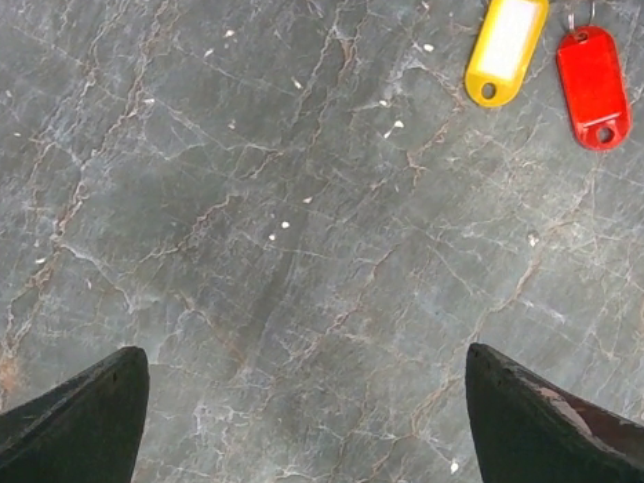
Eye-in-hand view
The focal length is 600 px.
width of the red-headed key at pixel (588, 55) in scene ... 2 cm
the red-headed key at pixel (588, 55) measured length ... 5 cm
